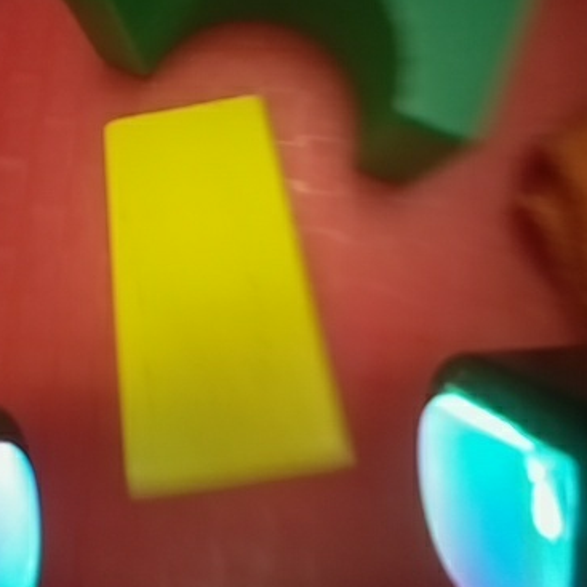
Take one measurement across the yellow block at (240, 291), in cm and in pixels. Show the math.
Actual span ~ 2.8 cm
Edges: (114, 312), (308, 280)
Span in the image = sqrt((308 - 114)**2 + (312 - 280)**2) = 197 px
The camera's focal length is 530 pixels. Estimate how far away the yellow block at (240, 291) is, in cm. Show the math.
Distance from the camera = focal length * actual span / span in the image = 530 * 2.8 / 197 = 7.5 cm
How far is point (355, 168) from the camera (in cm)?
9.2
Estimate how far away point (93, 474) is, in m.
0.090
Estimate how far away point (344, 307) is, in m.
0.090
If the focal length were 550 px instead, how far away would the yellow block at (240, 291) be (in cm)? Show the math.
Distance from the camera = focal length * actual span / span in the image = 550 * 2.8 / 197 = 7.8 cm
